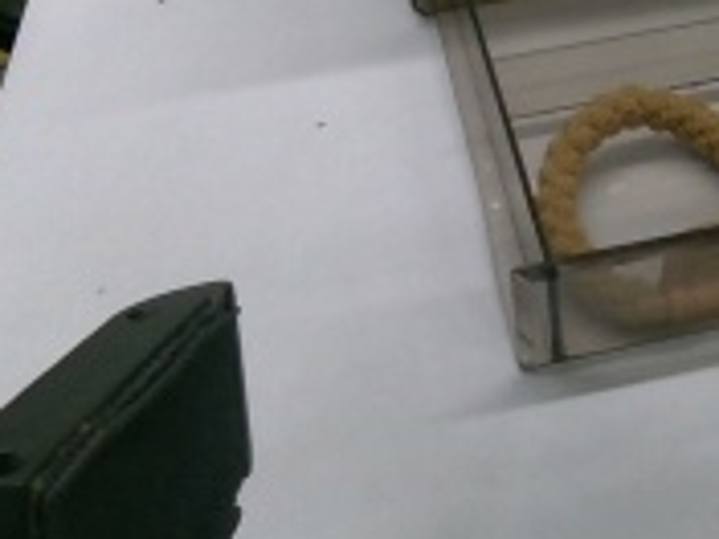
Of point (71, 275) and point (455, 422), nearest the camera position is point (455, 422).
Between point (655, 267) and point (410, 51), the greater distance from the camera belongs to point (410, 51).
Taking depth into account, point (667, 153) and point (631, 475) are 78 millimeters apart.
The z-distance from the camera to point (631, 475) is 144 millimeters.
A string stretched from point (104, 271) to point (410, 51) would measure 91 millimeters.
The camera is separated from point (104, 271) by 198 millimeters.
Point (667, 153) appears at a camera distance of 188 millimeters.
